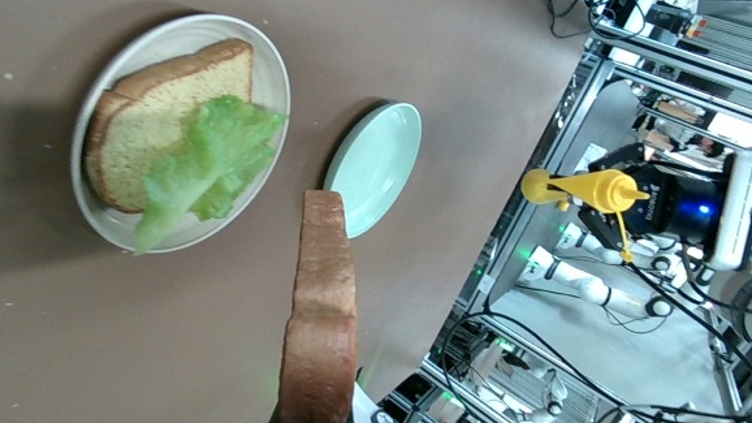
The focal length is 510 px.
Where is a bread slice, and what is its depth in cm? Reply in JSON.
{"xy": [139, 119], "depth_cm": 33.6}
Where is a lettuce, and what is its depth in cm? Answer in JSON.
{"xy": [203, 178], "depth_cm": 37.4}
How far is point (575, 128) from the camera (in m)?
1.990
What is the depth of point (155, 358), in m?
0.524
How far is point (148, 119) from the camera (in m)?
0.343
